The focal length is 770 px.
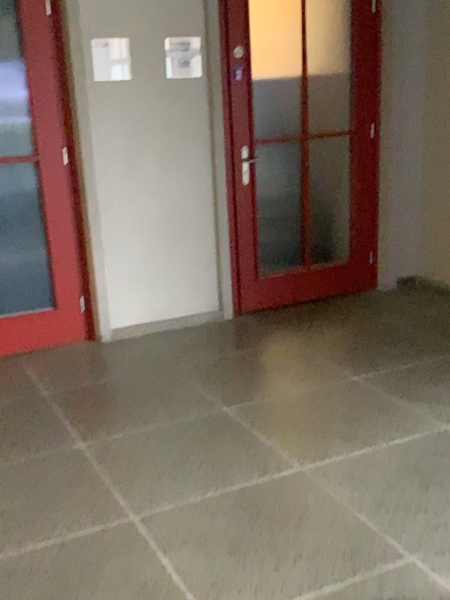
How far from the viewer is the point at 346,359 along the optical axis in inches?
162

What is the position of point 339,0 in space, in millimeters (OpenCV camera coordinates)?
(728, -1900, 4930)

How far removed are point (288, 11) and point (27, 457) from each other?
3131mm

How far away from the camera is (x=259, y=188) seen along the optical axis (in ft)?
16.4

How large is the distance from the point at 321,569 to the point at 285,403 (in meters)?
1.30

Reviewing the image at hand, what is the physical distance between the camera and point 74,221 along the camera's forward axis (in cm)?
449

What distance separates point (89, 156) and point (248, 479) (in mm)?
2266

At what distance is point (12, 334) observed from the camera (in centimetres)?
447

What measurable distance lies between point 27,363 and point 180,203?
1.31 meters

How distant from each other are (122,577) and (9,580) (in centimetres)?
35

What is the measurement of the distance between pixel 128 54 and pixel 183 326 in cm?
162

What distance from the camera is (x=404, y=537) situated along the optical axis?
2498 mm

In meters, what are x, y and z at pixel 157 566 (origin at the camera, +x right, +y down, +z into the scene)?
(-0.21, 0.84, 2.42)

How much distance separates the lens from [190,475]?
9.78 feet

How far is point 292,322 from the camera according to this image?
4.81m

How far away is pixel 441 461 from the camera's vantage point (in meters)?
3.00

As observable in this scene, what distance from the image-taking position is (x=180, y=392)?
12.5 ft

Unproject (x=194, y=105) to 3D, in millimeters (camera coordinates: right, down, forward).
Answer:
(-181, -1153, 4606)
